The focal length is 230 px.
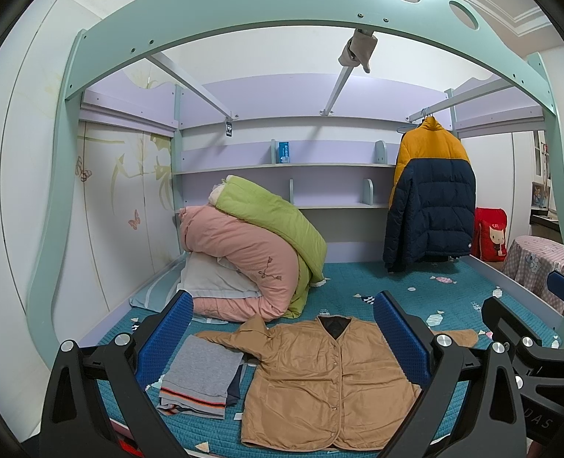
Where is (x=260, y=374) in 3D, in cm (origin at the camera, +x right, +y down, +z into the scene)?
(-6.3, 41.4, 54.3)

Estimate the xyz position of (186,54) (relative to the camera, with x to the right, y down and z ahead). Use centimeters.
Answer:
(-67.9, -124.0, 113.6)

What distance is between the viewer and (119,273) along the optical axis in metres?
0.80

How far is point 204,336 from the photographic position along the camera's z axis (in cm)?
64.8

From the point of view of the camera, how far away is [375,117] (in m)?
1.17

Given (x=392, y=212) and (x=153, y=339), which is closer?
(x=153, y=339)

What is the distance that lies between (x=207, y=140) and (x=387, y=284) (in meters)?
1.36

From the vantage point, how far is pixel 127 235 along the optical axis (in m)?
0.87

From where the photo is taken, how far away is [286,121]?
1253 millimetres

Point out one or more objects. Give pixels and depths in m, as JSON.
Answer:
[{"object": "yellow-and-navy puffer jacket", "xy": [430, 202], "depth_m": 0.969}, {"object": "tan button-front jacket", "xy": [320, 374], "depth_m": 0.540}]

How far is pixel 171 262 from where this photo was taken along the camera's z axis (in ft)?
4.12

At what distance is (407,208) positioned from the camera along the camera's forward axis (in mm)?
966

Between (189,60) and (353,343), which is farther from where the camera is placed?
(189,60)

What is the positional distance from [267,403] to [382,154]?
4.152 ft

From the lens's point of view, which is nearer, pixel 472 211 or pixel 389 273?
pixel 472 211

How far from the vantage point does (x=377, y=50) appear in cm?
105.2

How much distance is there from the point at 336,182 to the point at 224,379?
44.82 inches

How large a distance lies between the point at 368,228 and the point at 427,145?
0.63 meters
